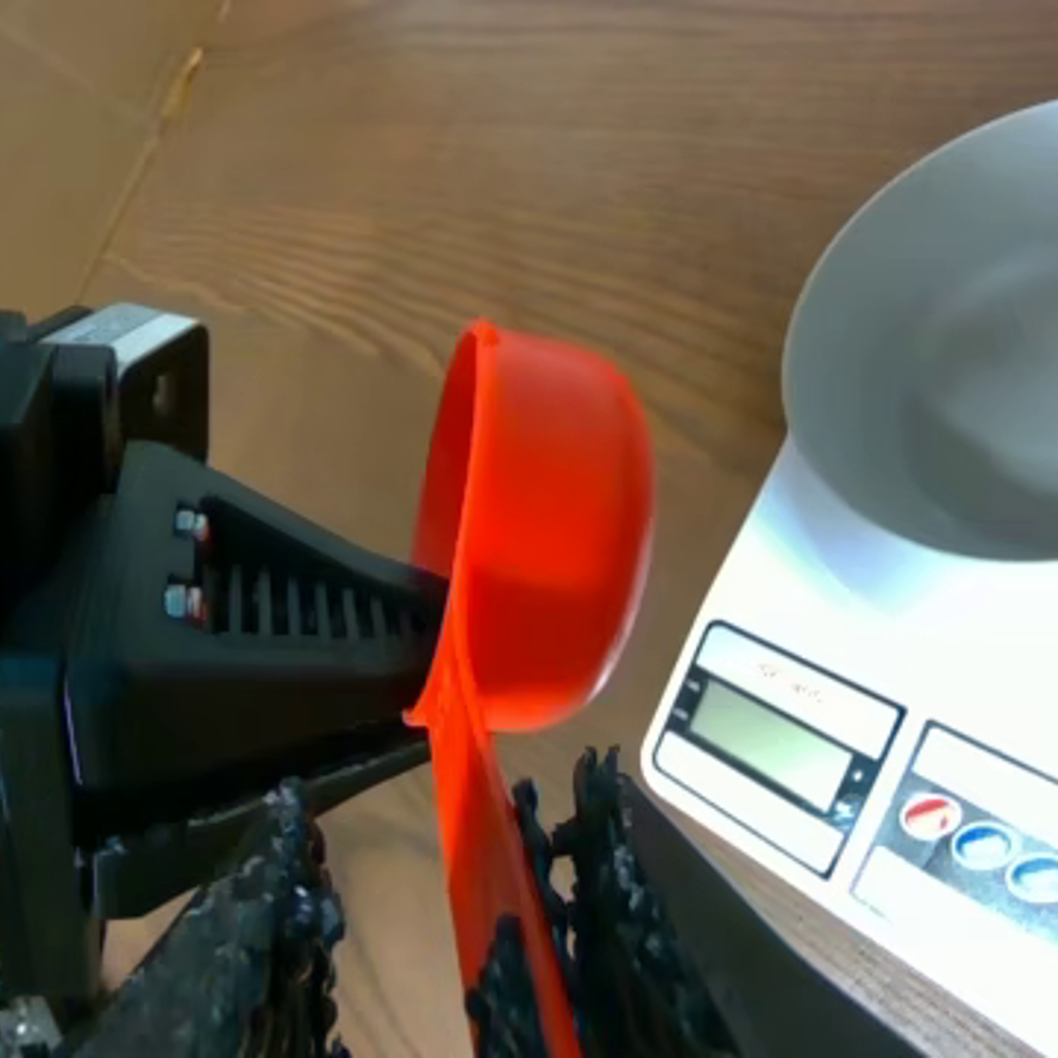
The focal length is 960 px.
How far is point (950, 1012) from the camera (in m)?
0.256
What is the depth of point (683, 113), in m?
0.430
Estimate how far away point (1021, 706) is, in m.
0.248
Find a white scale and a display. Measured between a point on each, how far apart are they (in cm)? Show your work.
White scale: at (1003, 747), depth ≈ 24.9 cm
Display: at (736, 721), depth ≈ 30.4 cm
Gap in the image plane ≈ 5.3 cm
Depth gap = 30.4 - 24.9 = 5.5 cm
Total distance = √(gap in the image plane² + depth gap²) = √(5.3² + 5.5²) = 7.6 cm
